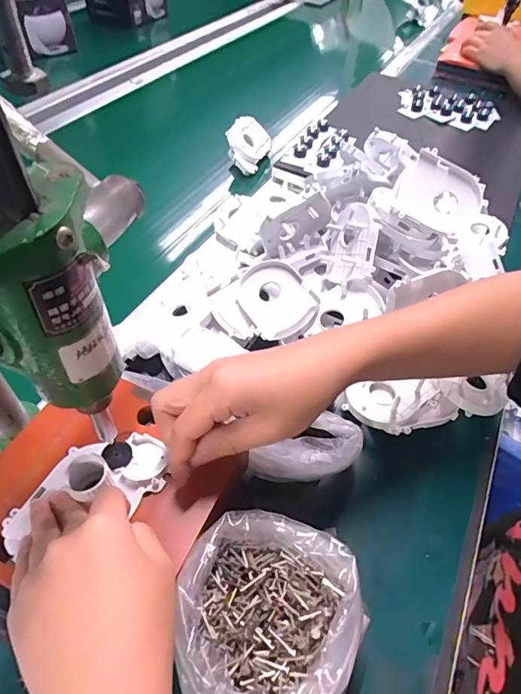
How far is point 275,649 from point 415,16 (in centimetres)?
145.4

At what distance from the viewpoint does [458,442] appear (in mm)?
407

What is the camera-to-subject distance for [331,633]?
22.9 cm

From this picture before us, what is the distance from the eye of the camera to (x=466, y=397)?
393mm

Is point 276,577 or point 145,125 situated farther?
point 145,125

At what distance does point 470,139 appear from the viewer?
2.684 ft

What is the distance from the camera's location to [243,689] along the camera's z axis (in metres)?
0.230

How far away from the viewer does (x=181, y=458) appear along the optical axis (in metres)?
0.264

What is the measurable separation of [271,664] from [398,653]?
0.372 feet

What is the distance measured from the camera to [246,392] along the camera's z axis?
249mm

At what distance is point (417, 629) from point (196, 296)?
344 millimetres

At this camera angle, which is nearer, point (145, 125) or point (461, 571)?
point (461, 571)

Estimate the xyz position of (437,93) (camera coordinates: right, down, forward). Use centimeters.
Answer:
(34.2, -49.0, 85.7)

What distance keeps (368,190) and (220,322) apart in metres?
0.225

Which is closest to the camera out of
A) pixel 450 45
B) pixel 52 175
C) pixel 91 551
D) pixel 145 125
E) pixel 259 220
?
pixel 52 175

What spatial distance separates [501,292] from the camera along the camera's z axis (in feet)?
1.073

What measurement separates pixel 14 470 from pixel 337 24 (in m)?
1.715

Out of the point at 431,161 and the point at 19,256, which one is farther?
the point at 431,161

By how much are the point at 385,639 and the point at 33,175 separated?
347mm

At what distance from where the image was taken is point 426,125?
2.707 ft

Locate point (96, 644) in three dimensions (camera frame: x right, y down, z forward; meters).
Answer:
(-0.068, 0.123, 0.184)

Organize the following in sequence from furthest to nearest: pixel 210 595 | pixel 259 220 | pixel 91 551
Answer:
pixel 259 220 > pixel 210 595 > pixel 91 551

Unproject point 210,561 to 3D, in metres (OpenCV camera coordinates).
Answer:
(-0.030, 0.127, 0.262)
